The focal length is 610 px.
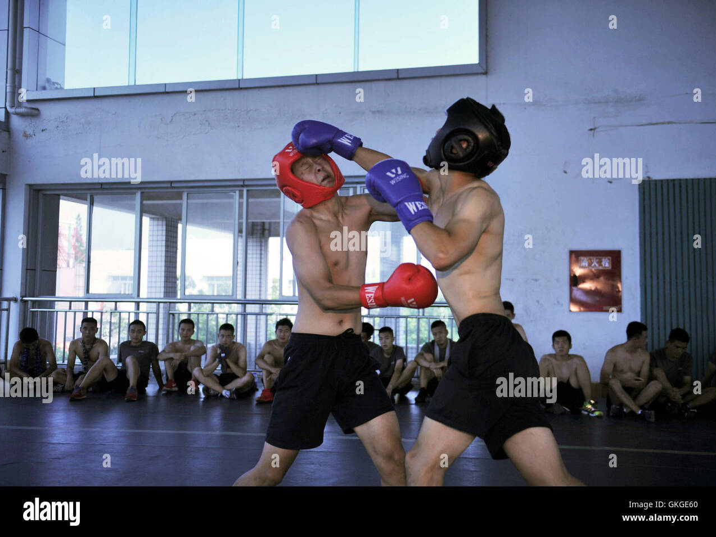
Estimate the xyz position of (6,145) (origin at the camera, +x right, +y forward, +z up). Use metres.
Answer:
(-5.20, 9.00, 1.82)

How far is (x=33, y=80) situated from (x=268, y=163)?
154 inches

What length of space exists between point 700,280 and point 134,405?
6.51 meters

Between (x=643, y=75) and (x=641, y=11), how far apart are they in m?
0.79

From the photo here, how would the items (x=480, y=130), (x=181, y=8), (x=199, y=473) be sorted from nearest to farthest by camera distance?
(x=480, y=130)
(x=199, y=473)
(x=181, y=8)

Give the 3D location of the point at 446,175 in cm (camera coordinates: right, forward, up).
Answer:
(32, 222, 34)

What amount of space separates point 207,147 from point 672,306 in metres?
6.33

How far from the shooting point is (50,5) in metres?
9.08

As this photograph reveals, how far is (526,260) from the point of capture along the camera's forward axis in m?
7.51

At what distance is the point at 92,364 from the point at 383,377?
11.5 ft

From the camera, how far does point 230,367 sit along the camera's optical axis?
710 centimetres

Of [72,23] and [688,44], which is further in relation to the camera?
[72,23]

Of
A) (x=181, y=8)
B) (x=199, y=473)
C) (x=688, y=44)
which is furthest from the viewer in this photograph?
(x=181, y=8)

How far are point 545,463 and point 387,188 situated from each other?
3.28 ft

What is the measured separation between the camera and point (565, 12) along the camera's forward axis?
24.8 feet

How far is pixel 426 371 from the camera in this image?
6844 mm

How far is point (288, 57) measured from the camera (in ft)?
27.2

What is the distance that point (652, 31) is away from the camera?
733cm

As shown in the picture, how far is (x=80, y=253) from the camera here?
9080mm

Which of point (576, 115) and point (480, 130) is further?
point (576, 115)

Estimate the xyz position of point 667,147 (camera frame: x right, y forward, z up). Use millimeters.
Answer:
(3709, 7254, 1450)

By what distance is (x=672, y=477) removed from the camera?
3489 millimetres

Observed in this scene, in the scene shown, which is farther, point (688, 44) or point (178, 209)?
point (178, 209)
